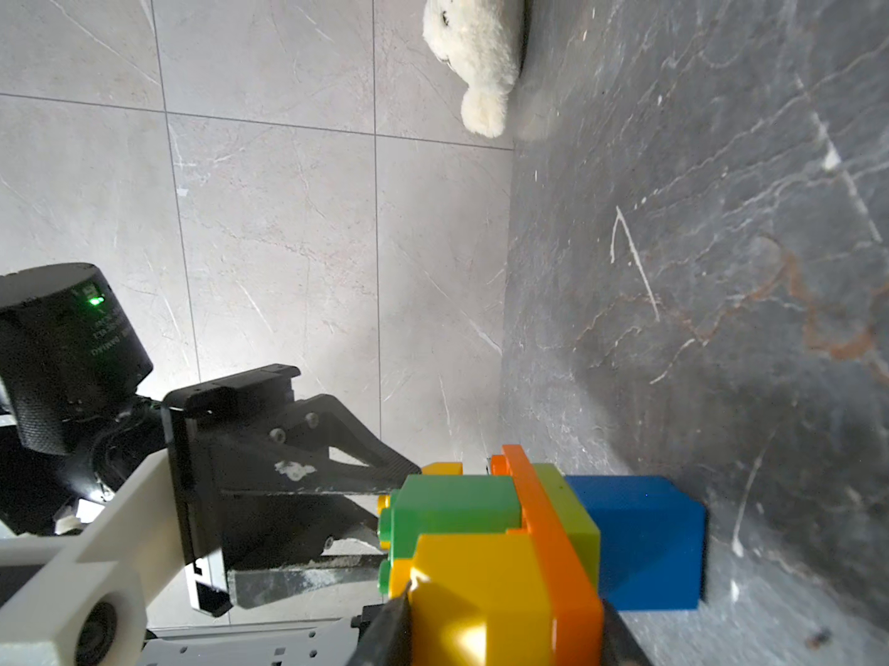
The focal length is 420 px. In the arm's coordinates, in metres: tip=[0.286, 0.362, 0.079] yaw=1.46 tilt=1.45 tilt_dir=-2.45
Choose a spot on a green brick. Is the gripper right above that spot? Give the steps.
Green brick: at (447, 510)
Spot straight below the gripper: (784, 610)
Gap right in the image ≈ -0.022 m
Gap up in the image ≈ 0.022 m
Image right, in the arm's axes = (cos(yaw), sin(yaw)) = (cos(1.46), sin(1.46)) = (0.111, 0.994)
Image up, in the arm's axes = (-sin(yaw), cos(yaw)) = (-0.994, 0.111)
Move = gap right × image right + gap up × image up = -0.022 × (0.111, 0.994) + 0.022 × (-0.994, 0.111) = (-0.024, -0.019) m
Target = tip + move = (0.286, 0.362) + (-0.024, -0.019) = (0.262, 0.343) m
Length of the move = √((-0.024)² + (-0.019)²) = 0.031 m
Lined up (within 0.02 m)? 0.031 ≥ 0.02, so no
